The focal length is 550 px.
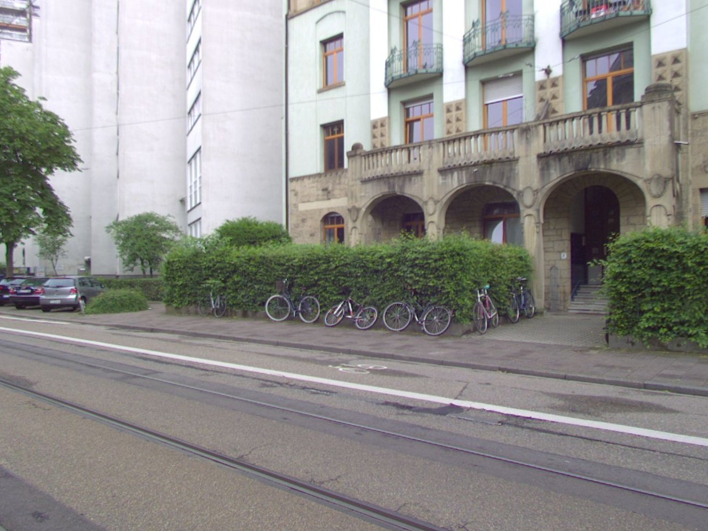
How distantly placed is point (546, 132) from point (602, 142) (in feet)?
4.71

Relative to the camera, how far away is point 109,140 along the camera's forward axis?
125 feet

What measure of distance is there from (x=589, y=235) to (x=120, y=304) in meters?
17.0

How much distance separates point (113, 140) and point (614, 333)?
35.9 metres

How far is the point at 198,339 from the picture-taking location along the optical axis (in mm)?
13357

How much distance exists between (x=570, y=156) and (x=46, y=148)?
24.9m

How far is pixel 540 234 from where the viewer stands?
49.3ft

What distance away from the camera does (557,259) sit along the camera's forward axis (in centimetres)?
1617

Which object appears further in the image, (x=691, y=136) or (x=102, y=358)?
(x=691, y=136)

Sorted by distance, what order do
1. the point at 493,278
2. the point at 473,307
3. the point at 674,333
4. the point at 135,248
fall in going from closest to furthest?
the point at 674,333
the point at 473,307
the point at 493,278
the point at 135,248

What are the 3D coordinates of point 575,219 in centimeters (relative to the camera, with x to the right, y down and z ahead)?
(649, -130, 1652)

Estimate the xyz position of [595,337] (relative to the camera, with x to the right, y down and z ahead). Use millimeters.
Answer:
(4825, 1405, 11270)

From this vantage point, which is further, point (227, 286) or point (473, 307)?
point (227, 286)

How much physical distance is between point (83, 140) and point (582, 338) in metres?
43.6

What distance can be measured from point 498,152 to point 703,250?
720 cm

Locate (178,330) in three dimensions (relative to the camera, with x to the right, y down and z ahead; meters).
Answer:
(-4.61, 1.66, 14.43)

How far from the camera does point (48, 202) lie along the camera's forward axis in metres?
29.1

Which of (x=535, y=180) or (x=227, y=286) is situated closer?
(x=535, y=180)

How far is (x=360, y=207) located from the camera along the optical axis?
18.9 m

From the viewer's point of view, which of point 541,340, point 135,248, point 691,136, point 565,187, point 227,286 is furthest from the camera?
point 135,248

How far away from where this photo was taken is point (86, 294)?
74.2 feet

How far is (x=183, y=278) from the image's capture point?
60.7 ft

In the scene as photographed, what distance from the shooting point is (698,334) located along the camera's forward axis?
30.5 feet
